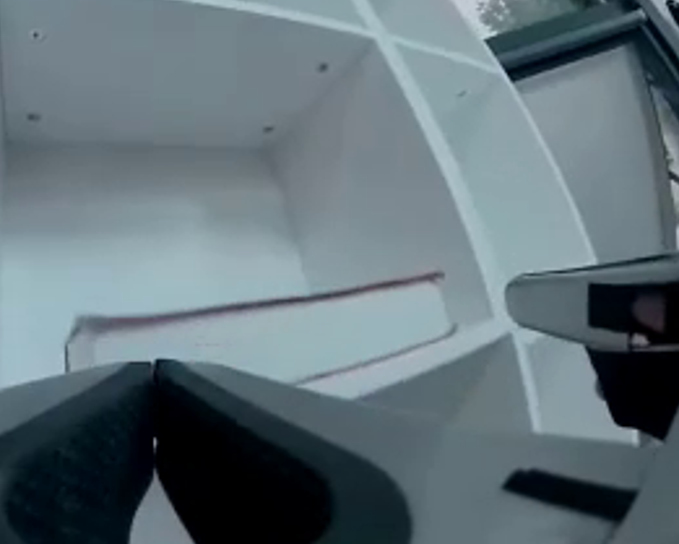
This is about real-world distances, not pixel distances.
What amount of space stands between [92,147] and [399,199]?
0.380m

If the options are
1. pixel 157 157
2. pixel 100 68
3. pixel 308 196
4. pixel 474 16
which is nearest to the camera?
pixel 100 68

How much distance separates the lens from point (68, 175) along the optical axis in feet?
1.274

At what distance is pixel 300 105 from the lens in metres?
0.507

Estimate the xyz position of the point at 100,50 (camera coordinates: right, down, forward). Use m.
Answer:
(-0.209, -0.205, 0.278)

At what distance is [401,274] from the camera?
45.9 centimetres

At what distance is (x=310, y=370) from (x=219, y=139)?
15.28 inches

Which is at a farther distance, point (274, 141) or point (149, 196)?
point (274, 141)

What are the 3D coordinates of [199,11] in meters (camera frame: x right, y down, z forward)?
(-0.109, -0.232, 0.289)

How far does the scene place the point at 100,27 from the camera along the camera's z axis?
9.98 inches

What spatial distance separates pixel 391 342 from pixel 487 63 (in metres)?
0.543

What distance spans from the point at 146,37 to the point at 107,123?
150 mm

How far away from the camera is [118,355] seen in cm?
18.6

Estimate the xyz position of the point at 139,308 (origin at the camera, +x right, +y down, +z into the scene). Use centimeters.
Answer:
(-22.3, 5.1, 42.2)

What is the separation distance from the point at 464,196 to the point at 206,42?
298 mm

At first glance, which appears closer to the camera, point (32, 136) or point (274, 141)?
point (32, 136)

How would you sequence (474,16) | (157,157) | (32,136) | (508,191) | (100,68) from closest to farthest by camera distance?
(100,68)
(32,136)
(157,157)
(508,191)
(474,16)

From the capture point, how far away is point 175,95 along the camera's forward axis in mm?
389

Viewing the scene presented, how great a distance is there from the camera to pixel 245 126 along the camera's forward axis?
51.1cm

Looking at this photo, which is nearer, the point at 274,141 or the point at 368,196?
the point at 368,196

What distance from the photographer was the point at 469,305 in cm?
40.4

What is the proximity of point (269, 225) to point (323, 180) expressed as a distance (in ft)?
0.333

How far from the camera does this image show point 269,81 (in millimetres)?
434
